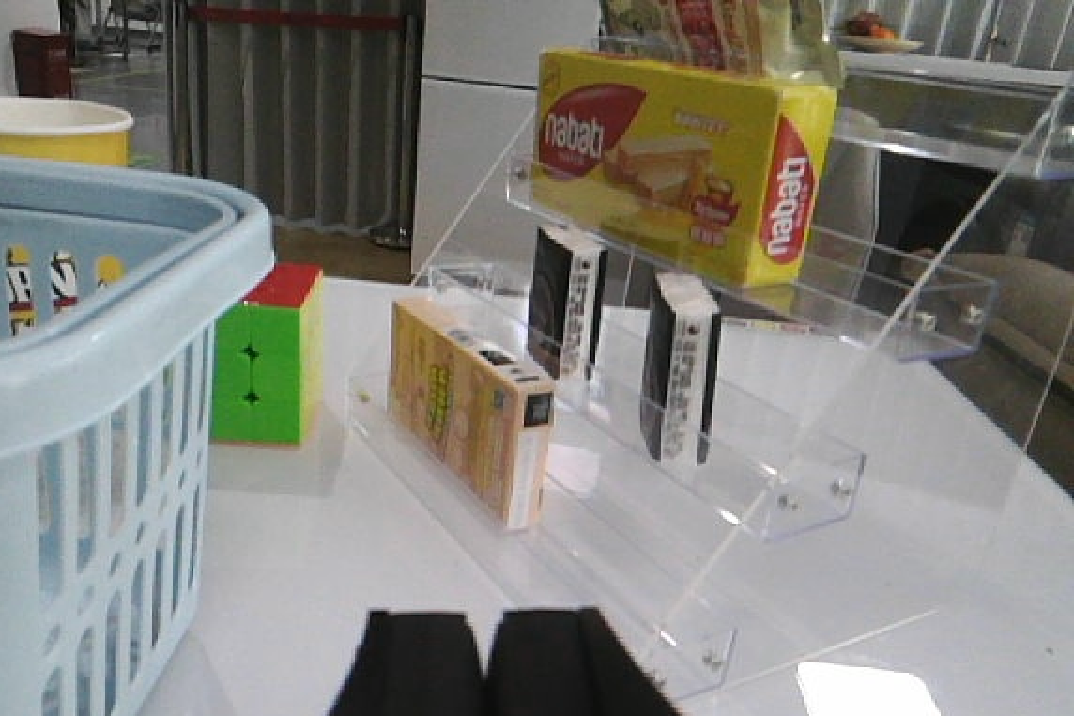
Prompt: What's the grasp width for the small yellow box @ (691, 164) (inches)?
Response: 3.6 inches

